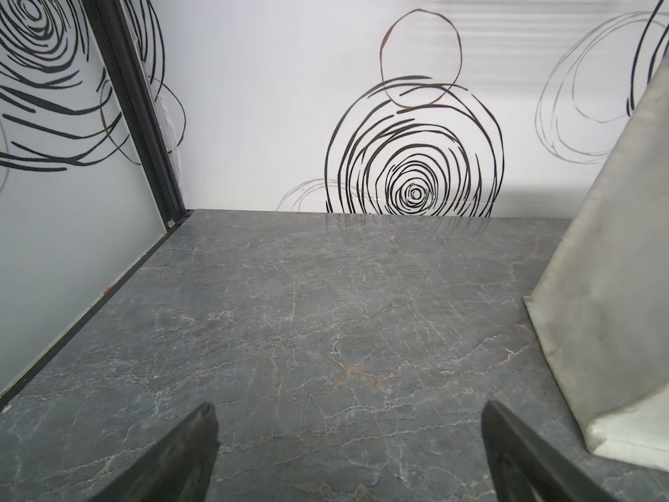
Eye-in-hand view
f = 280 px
Relative to the gripper's current aim, how far over and up or down is the bag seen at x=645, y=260?
A. left: 19.0 centimeters and up: 0.4 centimeters B. right: 19.0 centimeters and up: 0.4 centimeters
Answer: B.
If the hand keeps moving straight where it points, how far until the fingertips are level with the bag?
A. 9.6 centimeters B. 6.4 centimeters C. 4.2 centimeters D. 14.3 centimeters
Answer: A.
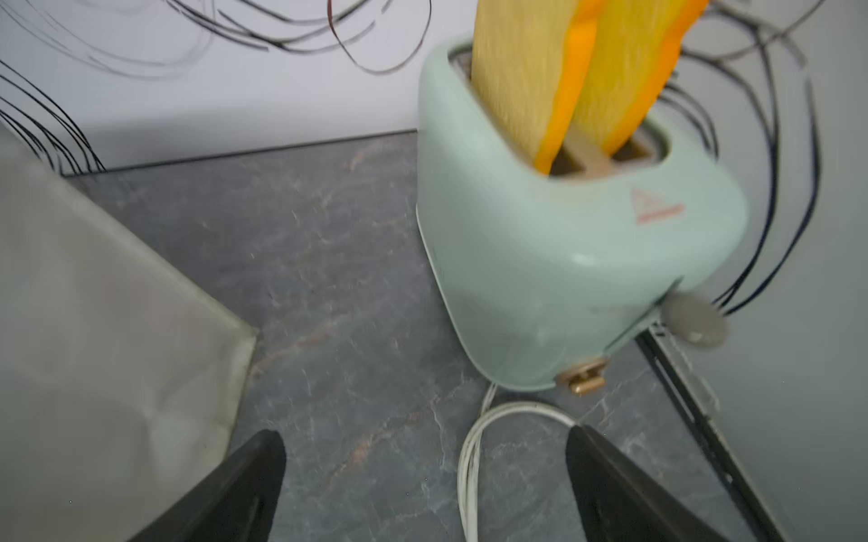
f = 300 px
Relative to the gripper's current aim, how far over and up or down is the mint-green toaster seen at x=563, y=259?
A. left: 5.9 centimeters and down: 3.2 centimeters B. right: 5.9 centimeters and down: 3.2 centimeters C. right: 5.9 centimeters and up: 3.2 centimeters D. left: 5.9 centimeters and up: 3.2 centimeters
Answer: C.
If the hand keeps moving straight where it points, how far until the fingertips are level with the mint-green toaster seen at x=563, y=259?
A. 28.4 centimeters B. 12.9 centimeters C. 5.9 centimeters
Answer: C.
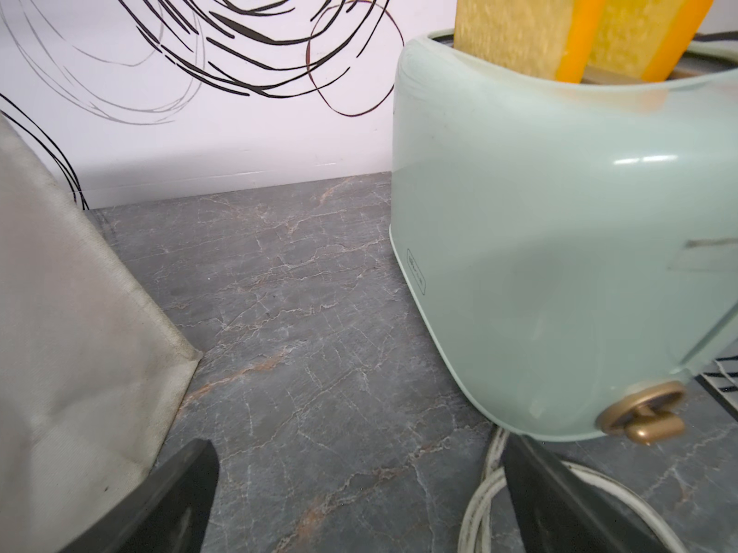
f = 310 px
Relative to the gripper's current aim, how far over and up or down is the mint toaster seen at x=573, y=239?
A. left: 7.0 centimeters and down: 5.2 centimeters B. left: 7.0 centimeters and up: 5.2 centimeters C. right: 7.0 centimeters and up: 5.2 centimeters D. right: 7.0 centimeters and down: 5.2 centimeters
Answer: C.
If the hand keeps moving straight where it points, how far until the fingertips are level with the bag seen at x=22, y=287?
A. 4.9 centimeters B. 2.7 centimeters
Answer: A.
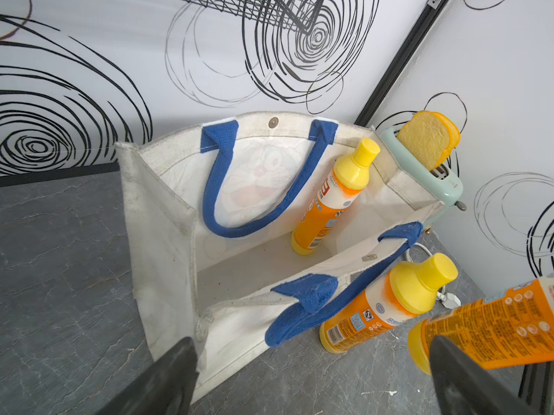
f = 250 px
If the hand keeps moving straight where it points, how far until the fingertips are level with the tilted orange bottle seen at x=528, y=322?
A. 3.2 centimeters B. 15.2 centimeters C. 7.0 centimeters
Answer: C.
